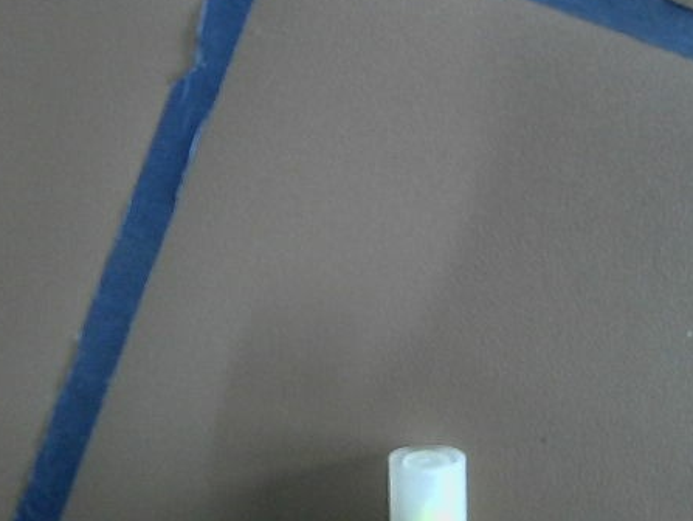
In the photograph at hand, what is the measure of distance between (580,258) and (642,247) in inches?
0.52

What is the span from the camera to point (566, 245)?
0.149 meters

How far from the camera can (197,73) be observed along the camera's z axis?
156mm

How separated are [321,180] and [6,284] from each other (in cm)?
7.3

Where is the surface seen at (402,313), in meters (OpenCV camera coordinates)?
(0.012, 0.011, 0.154)

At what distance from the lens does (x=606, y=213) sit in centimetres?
14.8

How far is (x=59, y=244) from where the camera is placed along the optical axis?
16.2 centimetres

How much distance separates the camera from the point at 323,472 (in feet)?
0.520

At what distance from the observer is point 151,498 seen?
16.3cm

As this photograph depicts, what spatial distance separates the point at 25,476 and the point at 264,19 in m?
0.113

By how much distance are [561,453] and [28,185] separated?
0.424 feet

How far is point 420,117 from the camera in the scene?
151mm

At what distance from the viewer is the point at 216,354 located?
0.159 meters

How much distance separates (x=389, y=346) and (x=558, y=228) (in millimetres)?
44

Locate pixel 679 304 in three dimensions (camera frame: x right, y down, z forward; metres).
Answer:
(0.070, 0.009, 0.147)

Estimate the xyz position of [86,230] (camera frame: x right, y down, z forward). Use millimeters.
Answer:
(-56, -7, 161)

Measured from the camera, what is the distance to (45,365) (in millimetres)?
164
